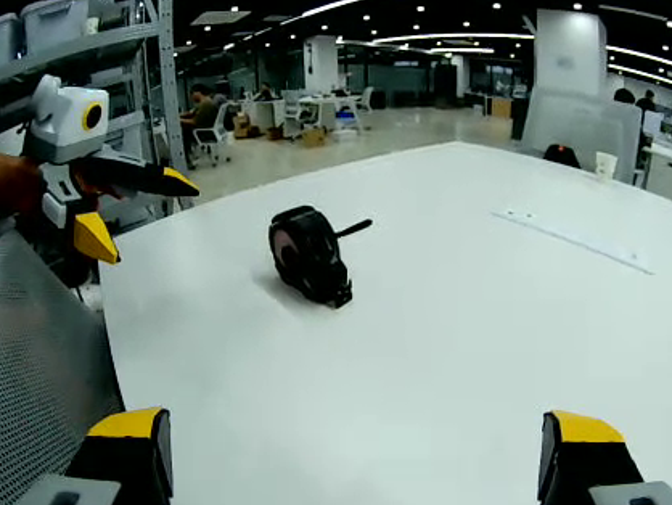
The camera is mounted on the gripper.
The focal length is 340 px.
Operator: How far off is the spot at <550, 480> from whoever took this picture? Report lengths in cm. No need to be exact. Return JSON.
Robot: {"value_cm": 7}
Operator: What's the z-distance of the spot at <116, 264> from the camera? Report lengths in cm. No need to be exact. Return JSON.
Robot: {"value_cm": 45}
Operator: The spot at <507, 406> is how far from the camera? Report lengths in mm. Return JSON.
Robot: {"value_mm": 215}
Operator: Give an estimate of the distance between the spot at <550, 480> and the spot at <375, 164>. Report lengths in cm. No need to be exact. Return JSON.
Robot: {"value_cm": 82}
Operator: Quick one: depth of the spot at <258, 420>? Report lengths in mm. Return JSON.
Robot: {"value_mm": 224}
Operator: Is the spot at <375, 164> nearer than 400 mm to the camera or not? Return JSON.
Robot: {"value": false}
